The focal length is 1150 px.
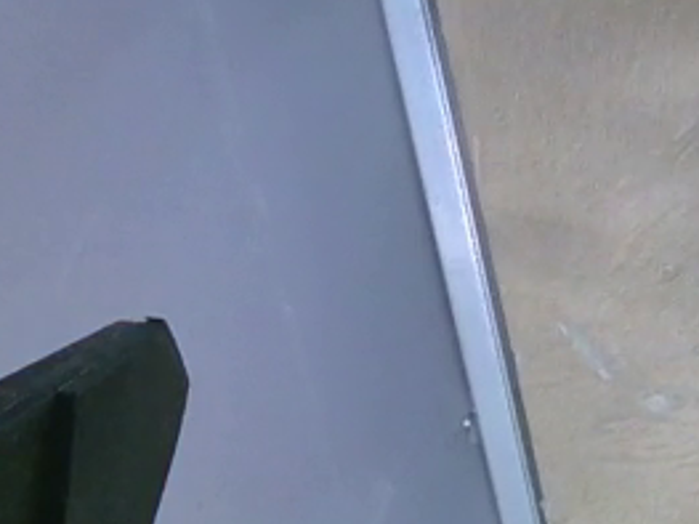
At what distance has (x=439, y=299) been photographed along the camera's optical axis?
0.771 feet

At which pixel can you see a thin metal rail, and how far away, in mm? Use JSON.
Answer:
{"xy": [442, 110], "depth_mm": 206}

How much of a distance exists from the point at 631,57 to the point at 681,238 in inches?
1.29

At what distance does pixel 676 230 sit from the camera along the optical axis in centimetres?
18.8

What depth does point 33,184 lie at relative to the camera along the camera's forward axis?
0.632ft

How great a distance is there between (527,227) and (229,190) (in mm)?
58

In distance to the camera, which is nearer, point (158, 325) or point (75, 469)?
point (75, 469)

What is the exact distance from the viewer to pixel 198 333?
222 mm

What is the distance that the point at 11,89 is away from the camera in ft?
0.613

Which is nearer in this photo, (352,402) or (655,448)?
(655,448)

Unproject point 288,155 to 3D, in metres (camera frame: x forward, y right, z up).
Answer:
(0.229, -0.011, 0.021)

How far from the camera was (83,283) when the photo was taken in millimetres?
202

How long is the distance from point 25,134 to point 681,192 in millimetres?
106

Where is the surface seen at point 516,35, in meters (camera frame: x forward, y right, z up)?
(0.187, 0.028, 0.038)

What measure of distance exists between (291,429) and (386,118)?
0.070 metres

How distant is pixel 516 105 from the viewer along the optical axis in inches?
7.61

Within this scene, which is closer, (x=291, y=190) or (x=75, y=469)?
(x=75, y=469)

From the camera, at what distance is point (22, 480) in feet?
0.377
